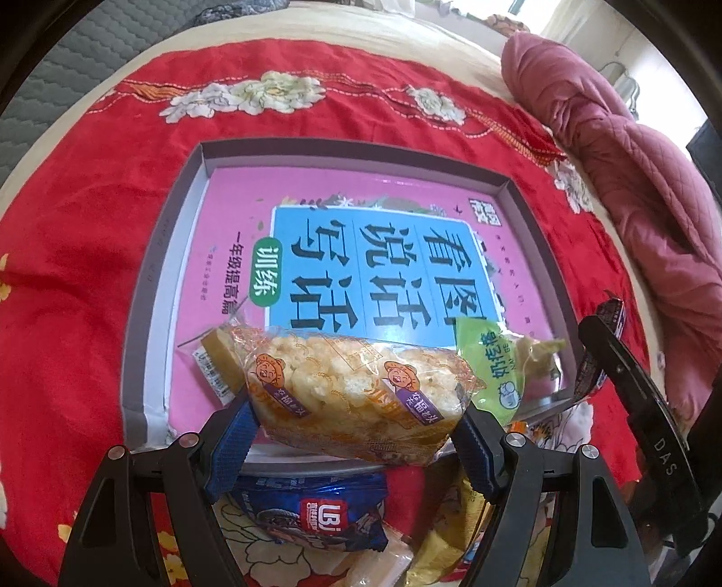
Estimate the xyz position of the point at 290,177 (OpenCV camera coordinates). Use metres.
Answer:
(-0.053, -0.108, 0.206)

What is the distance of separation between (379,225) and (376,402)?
14.9 centimetres

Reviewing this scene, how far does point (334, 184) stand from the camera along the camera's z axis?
212 mm

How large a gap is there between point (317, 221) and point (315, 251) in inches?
1.03

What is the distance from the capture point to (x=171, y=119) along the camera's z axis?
20.9 centimetres

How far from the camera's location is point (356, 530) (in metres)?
0.093

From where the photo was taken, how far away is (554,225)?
0.269 meters

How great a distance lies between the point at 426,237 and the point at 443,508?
7.47 inches

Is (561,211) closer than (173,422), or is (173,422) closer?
(173,422)

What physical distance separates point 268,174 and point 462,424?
220mm

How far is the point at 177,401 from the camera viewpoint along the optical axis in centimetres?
12.4

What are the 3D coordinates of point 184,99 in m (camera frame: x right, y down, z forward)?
(-0.217, -0.267, 0.227)

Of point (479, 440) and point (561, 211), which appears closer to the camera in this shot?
point (479, 440)

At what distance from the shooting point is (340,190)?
21.1 centimetres

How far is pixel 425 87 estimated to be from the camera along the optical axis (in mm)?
328

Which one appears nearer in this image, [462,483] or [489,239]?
[462,483]

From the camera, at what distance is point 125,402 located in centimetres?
9.5
